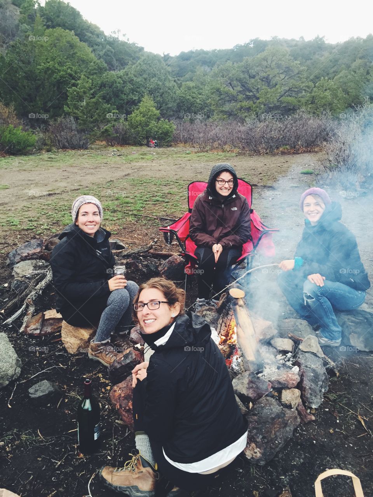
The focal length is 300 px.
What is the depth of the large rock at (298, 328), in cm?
283.0
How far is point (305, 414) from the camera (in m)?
2.141
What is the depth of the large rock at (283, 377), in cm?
227.0
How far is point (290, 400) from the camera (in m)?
2.182
